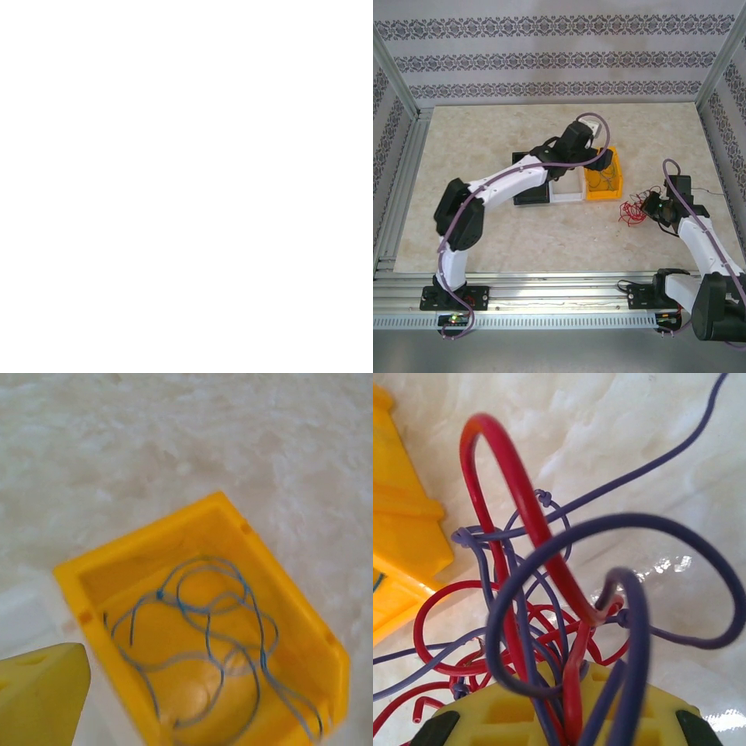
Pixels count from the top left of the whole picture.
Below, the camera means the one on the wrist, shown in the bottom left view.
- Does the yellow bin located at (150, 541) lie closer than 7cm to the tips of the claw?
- no
